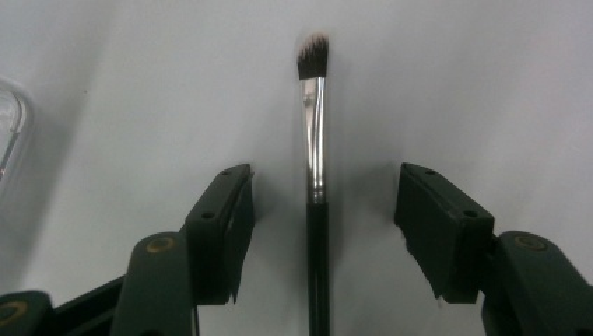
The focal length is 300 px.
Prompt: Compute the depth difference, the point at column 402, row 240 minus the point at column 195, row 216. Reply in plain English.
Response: It's 43 millimeters farther away.

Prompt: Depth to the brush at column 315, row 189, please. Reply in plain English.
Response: Close to 103 millimeters.

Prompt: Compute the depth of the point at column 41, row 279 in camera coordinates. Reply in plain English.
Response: 106 millimeters or so.

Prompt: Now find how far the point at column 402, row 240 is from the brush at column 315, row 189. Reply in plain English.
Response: About 36 millimeters, straight-line.

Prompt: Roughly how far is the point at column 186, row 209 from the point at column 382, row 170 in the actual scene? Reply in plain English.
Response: Straight line: 68 millimeters.

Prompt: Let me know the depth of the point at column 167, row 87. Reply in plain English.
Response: The camera is 99 millimeters from the point at column 167, row 87.

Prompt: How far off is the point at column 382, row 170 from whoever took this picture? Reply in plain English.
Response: Approximately 104 millimeters.

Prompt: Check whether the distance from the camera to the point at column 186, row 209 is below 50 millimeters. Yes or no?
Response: no

